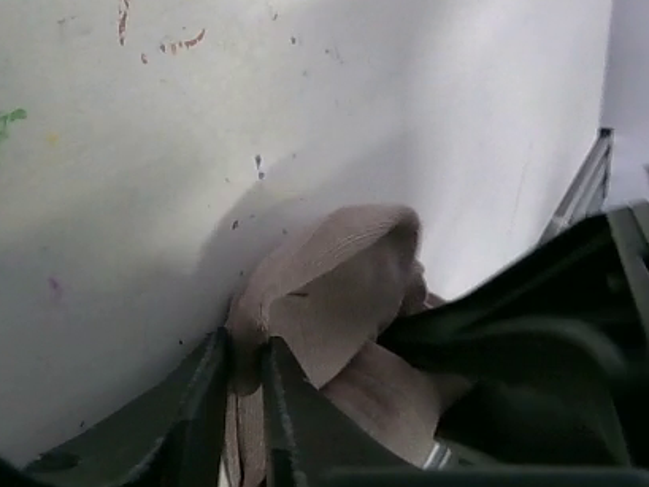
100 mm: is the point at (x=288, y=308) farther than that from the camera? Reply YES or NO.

YES.

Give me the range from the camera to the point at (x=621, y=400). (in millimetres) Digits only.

94

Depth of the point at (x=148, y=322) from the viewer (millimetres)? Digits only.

129

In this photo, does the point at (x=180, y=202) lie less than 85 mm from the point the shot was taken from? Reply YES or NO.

NO.

